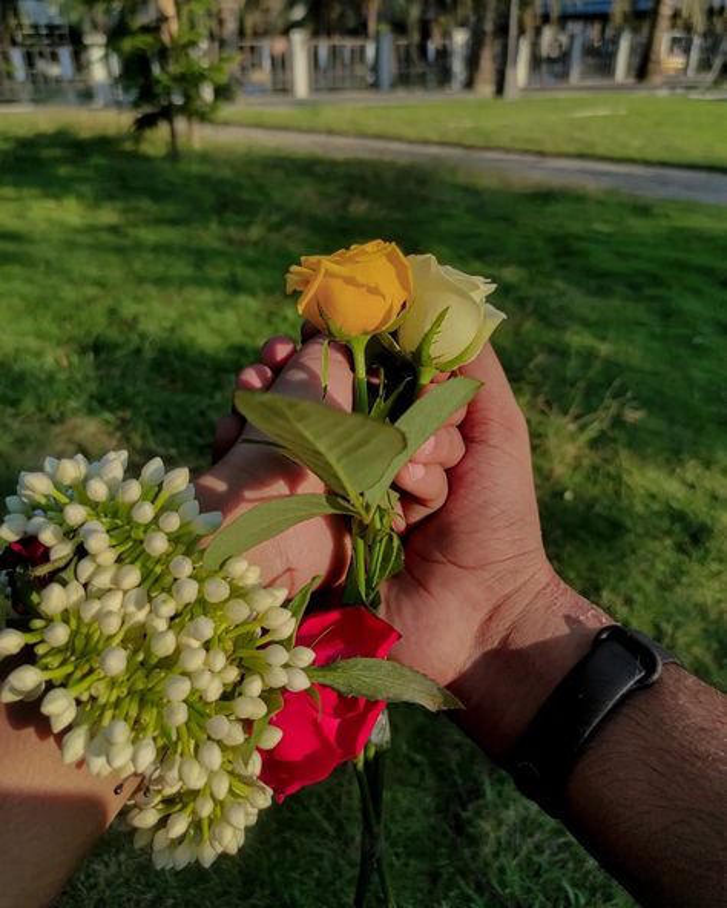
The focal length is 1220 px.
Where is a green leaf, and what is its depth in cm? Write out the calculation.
Location: (325, 439)
Edge pixels: (235, 399), (388, 465)
Span in the image = √((388 - 235)² + (465 - 399)²) = 167 px
Physical span ≈ 5.3 cm
Depth = focal length × physical span / span in the image = 1220 × 5.3 / 167 = 38.7 cm
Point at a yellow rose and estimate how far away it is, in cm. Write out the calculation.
Location: (353, 289)
Edge pixels: (287, 292), (410, 279)
Span in the image = √((410 - 287)² + (292 - 279)²) = 124 px
Physical span ≈ 4.6 cm
Depth = focal length × physical span / span in the image = 1220 × 4.6 / 124 = 45.3 cm
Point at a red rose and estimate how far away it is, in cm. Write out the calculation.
Location: (330, 709)
Edge pixels: (279, 801), (364, 608)
Span in the image = √((364 - 279)² + (801 - 608)²) = 211 px
Physical span ≈ 8.2 cm
Depth = focal length × physical span / span in the image = 1220 × 8.2 / 211 = 47.4 cm
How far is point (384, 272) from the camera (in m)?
0.45
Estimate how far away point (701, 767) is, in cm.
52.1
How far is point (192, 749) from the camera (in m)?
0.43
